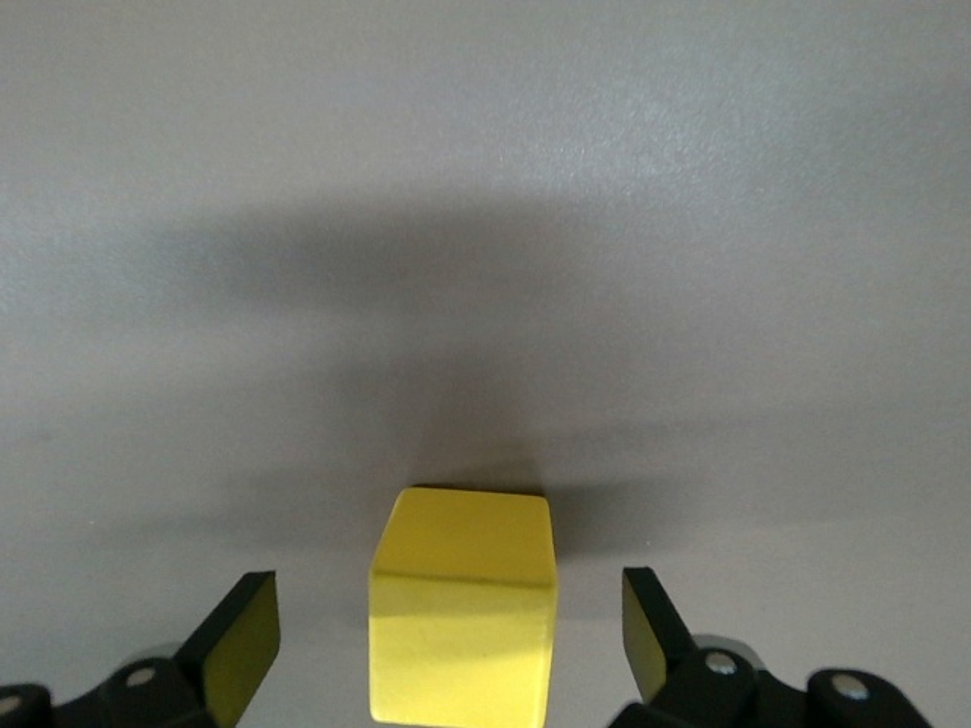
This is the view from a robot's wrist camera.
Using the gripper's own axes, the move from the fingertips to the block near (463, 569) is 0 centimeters right, 1 centimeter up and 1 centimeter back.
